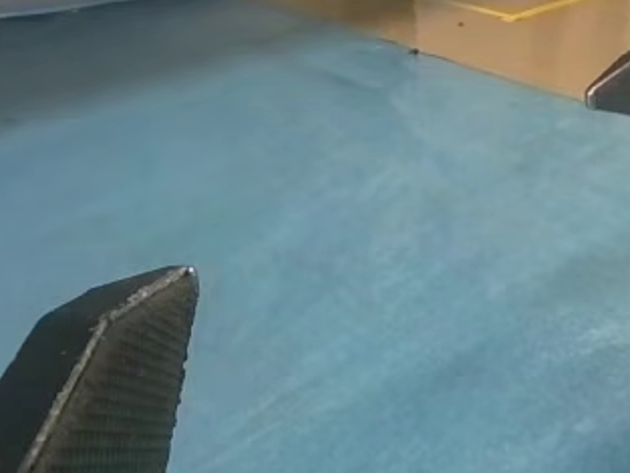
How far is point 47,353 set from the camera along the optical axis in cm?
7.7

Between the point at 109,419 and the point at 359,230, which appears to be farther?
the point at 359,230

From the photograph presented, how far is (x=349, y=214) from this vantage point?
31.4cm

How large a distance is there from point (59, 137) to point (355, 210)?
167 mm

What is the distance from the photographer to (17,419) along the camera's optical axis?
6.9 centimetres

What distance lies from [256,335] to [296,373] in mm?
23

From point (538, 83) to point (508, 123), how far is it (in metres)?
0.069

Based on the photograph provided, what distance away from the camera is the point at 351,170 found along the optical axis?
350 millimetres

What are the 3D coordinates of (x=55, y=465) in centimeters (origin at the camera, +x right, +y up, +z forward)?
(-2.2, -1.9, 6.7)

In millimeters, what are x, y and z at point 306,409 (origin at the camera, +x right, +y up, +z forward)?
(-2, -48, 216)

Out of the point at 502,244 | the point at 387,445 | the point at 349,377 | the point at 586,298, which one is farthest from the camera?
the point at 502,244

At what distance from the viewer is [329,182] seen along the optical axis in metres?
0.340

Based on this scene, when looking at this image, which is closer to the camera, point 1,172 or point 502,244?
point 502,244

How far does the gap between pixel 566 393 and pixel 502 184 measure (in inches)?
5.29

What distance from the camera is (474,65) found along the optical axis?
1.567 feet

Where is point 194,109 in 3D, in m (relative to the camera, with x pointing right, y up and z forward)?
(-0.064, 0.067, 0.425)

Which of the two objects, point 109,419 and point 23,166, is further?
point 23,166

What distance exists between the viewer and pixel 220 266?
28.3 centimetres

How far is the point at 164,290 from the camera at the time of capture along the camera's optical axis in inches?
3.72

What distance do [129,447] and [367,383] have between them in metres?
0.148

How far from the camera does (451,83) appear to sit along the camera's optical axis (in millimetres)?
451

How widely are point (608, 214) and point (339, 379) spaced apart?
5.76 inches

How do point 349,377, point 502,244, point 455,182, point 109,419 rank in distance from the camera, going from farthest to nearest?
point 455,182, point 502,244, point 349,377, point 109,419
